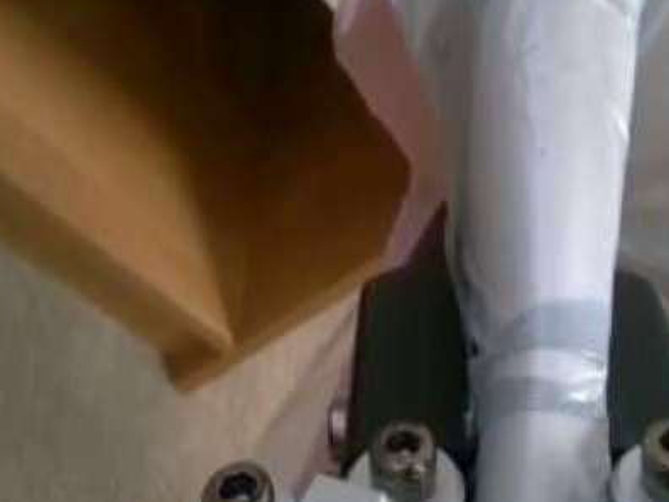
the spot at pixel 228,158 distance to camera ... 0.596 meters
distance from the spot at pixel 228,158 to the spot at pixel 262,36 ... 0.099 meters
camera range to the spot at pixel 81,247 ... 0.507 meters
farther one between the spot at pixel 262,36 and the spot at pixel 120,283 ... The spot at pixel 262,36
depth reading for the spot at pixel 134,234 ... 0.522 meters
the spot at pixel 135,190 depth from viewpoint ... 0.529 meters
